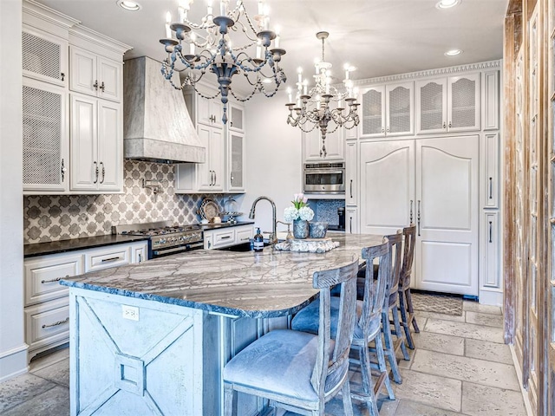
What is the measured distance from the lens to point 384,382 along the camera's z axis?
2.43 metres

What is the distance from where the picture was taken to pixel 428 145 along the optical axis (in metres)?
4.72

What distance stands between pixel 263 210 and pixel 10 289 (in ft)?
11.9

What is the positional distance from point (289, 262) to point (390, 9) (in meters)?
2.25

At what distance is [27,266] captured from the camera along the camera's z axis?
2.84 meters

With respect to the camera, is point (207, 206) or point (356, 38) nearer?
point (356, 38)

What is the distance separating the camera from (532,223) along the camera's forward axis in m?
2.18

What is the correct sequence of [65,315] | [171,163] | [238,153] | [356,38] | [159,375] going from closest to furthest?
[159,375]
[65,315]
[356,38]
[171,163]
[238,153]

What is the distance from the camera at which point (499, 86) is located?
4.37 m

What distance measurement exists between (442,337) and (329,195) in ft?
8.05

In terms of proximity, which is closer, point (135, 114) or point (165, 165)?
point (135, 114)

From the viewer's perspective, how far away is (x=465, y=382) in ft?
8.50

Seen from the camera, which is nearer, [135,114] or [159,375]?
[159,375]

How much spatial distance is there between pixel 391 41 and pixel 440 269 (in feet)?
8.91

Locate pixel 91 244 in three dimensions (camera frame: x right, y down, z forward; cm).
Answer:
(-161, 32, 330)

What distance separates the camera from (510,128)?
319cm

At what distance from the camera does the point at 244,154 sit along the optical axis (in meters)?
5.86

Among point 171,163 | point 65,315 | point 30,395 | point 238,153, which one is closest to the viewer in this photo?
point 30,395

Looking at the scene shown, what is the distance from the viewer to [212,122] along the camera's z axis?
5.21 metres

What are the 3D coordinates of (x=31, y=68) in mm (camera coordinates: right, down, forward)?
(-1950, -1104, 3031)

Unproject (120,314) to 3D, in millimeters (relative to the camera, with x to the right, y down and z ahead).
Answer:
(-736, 497, 1787)

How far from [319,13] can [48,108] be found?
2378 mm

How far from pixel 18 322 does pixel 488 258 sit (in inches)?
183
